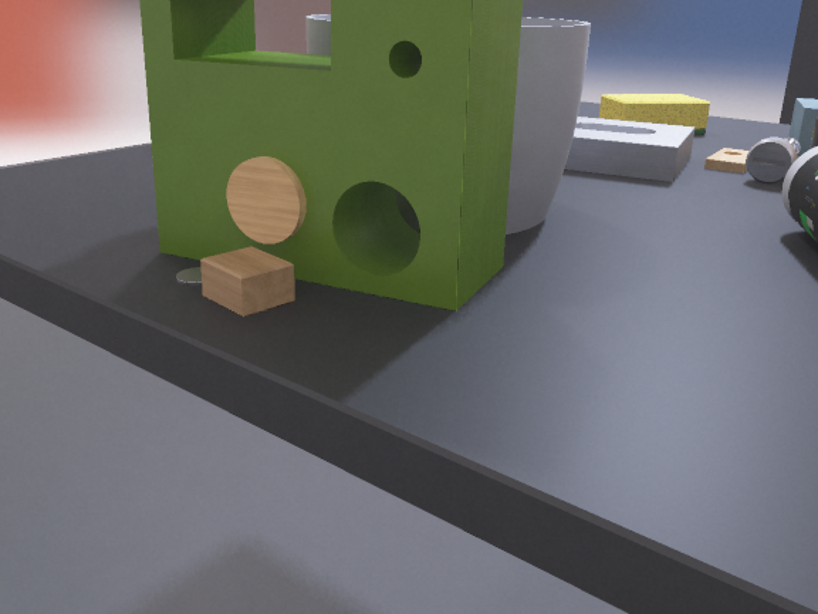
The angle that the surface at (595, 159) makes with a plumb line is 0 degrees.
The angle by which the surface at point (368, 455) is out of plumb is 0 degrees.
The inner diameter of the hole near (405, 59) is 1.7 cm.
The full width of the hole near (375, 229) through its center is 5.0 cm.
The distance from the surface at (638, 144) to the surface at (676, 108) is 23.8 cm.
